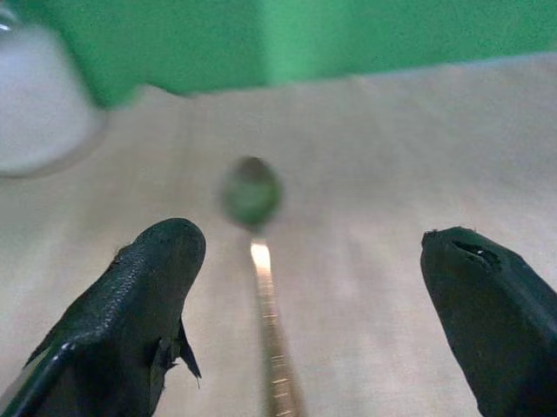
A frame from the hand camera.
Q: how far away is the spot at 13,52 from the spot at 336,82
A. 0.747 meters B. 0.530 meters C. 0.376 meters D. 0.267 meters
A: D. 0.267 meters
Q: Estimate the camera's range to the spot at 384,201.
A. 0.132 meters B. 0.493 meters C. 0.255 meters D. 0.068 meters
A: C. 0.255 meters
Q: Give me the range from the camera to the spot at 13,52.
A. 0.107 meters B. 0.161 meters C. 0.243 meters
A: C. 0.243 meters
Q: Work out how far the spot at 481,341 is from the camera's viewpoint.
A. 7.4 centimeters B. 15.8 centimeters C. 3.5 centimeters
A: A. 7.4 centimeters
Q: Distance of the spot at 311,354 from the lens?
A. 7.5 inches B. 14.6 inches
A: A. 7.5 inches
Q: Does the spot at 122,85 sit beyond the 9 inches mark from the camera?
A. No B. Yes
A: B. Yes
